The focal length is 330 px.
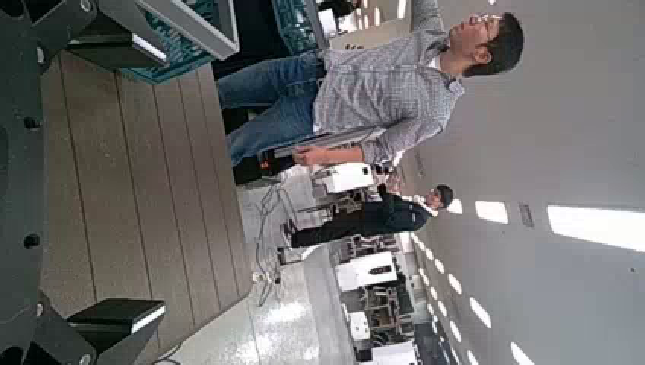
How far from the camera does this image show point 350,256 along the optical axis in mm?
5975

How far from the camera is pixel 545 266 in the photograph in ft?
11.414

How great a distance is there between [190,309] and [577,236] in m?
3.314

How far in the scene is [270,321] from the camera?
2.749 m

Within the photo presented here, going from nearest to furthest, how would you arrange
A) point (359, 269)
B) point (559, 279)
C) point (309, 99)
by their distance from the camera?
1. point (309, 99)
2. point (559, 279)
3. point (359, 269)

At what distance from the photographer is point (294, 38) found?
6.492 ft

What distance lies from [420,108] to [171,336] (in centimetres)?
123.2

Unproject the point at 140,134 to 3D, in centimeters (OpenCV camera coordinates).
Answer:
(-27.9, -7.7, 49.8)

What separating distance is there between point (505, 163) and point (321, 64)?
325.1cm

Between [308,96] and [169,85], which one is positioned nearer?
[169,85]

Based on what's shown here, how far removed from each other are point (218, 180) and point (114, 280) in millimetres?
311

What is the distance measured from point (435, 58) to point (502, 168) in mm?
3103

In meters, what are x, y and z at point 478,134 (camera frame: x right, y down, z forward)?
(2.100, -0.684, 4.459)

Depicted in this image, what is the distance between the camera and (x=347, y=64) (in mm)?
1415

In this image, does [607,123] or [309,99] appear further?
[607,123]

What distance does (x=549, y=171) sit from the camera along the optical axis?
9.990 ft

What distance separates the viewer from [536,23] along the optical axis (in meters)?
2.779

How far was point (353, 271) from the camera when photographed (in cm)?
578.1

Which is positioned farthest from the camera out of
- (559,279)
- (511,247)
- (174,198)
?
(511,247)

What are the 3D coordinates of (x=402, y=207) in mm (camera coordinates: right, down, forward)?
(760, 222, 3194)

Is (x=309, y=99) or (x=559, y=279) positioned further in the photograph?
(x=559, y=279)

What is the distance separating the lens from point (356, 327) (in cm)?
586.2

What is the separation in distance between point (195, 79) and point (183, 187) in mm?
248
